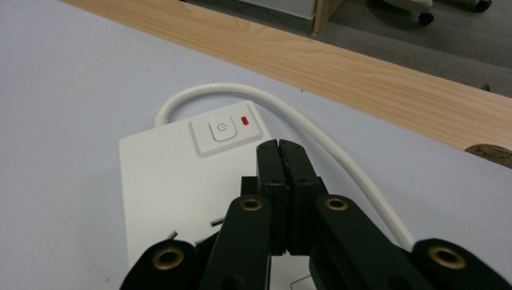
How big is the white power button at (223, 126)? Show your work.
Physical span: about 1.3 cm
Opposite edges: (212, 131), (232, 124)
Span in pixels = sqrt((232 - 212)^2 + (131 - 124)^2) = 21 px
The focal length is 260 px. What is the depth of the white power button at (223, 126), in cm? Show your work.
Distance from the camera = focal length * physical span / span in pixels = 260 * 1.3 / 21 = 16.1 cm
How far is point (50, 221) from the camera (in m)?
0.153
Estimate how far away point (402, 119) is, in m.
0.214
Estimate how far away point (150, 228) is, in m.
0.122
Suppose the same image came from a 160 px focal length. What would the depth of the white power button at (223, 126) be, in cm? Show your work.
Distance from the camera = focal length * physical span / span in pixels = 160 * 1.3 / 21 = 9.9 cm
